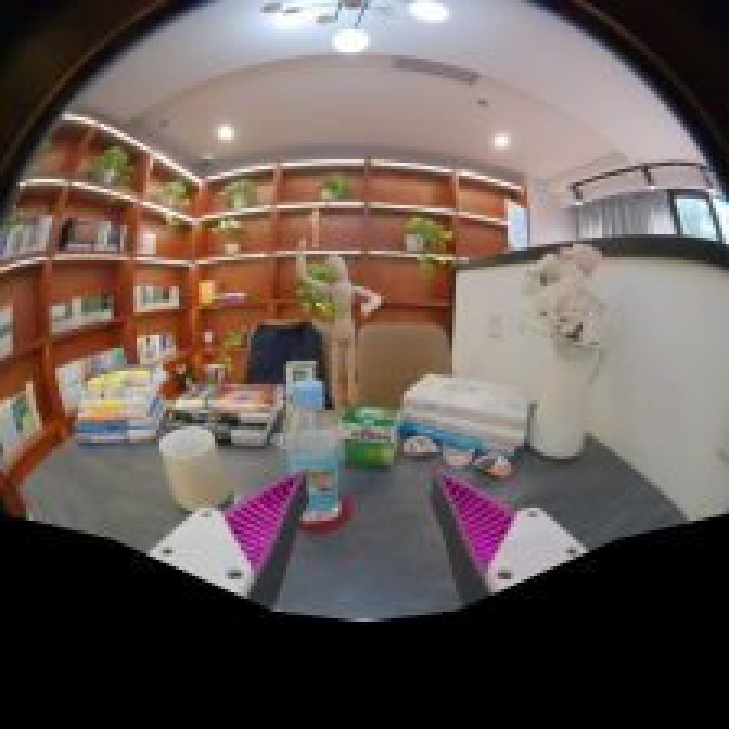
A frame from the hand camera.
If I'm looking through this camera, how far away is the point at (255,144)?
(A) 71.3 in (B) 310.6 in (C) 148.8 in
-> (A) 71.3 in
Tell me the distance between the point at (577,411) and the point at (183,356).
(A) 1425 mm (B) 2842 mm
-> (B) 2842 mm
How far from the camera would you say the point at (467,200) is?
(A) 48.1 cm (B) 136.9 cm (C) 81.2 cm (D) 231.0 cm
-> (D) 231.0 cm
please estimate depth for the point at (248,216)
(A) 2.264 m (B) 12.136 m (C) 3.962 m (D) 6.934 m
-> (A) 2.264 m
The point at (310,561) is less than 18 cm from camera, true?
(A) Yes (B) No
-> (B) No
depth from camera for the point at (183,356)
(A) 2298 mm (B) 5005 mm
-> (A) 2298 mm
